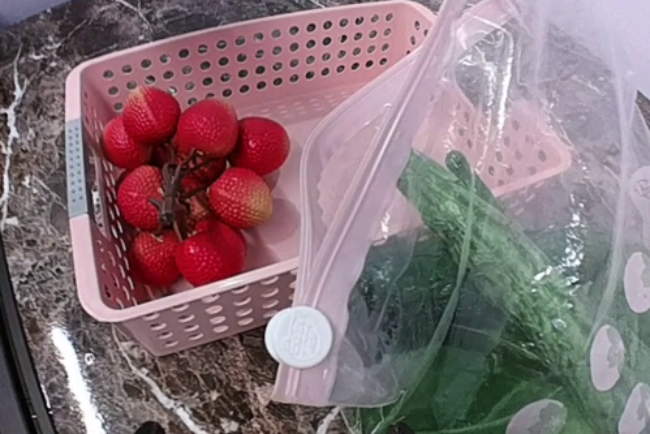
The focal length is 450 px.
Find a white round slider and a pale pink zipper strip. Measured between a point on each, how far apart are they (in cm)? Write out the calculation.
White round slider: pixel (298, 336), depth ~ 11.3 cm
Pale pink zipper strip: pixel (391, 166), depth ~ 12.3 cm
Difference across the image ~ 5.3 cm
Depth difference = 12.3 - 11.3 = 1.0 cm
Total distance = sqrt(difference across the image**2 + depth difference**2) = sqrt(5.3**2 + 1.0**2) = 5.4 cm
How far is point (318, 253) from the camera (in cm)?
12.1
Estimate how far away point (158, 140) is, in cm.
25.4
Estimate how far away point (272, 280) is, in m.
0.209
